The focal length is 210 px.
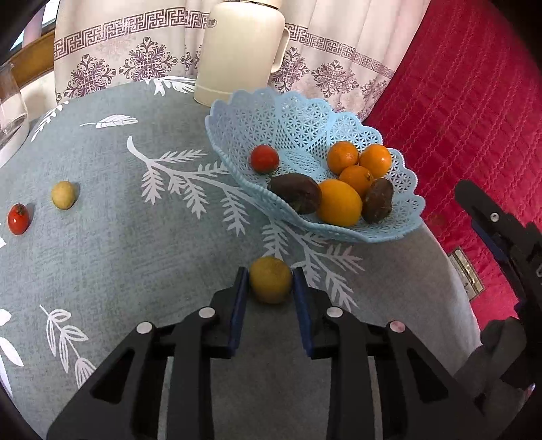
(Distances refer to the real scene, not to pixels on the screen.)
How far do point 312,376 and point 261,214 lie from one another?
0.12 m

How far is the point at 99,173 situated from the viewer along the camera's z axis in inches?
5.85

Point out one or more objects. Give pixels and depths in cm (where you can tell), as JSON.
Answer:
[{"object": "small red fruit", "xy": [18, 218]}, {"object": "grey-blue leaf-print tablecloth", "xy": [136, 244], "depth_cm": 12.2}, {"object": "blue lattice basket", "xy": [399, 217], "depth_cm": 16.2}, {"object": "small pale yellow fruit", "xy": [63, 199]}]

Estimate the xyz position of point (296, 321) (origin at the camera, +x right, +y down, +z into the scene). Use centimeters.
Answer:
(1.7, 6.1, 11.8)

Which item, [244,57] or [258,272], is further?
[244,57]

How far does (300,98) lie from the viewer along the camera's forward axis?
9.08 inches

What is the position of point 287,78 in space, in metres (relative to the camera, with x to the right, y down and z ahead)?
(0.052, -0.397, 0.474)

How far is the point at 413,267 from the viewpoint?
0.537 feet

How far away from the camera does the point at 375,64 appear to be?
58.3 centimetres

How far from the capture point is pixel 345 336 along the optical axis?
6.2 centimetres

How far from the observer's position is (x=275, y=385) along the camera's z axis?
90 mm

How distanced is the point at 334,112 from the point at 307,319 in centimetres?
25.3

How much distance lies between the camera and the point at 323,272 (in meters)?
0.14

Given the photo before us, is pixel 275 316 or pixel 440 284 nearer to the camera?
pixel 275 316

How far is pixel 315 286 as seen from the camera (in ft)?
0.44

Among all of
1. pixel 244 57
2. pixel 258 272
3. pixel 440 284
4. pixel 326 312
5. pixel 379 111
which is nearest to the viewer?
pixel 326 312

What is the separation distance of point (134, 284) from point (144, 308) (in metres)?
0.02

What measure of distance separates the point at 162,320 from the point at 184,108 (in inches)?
11.13
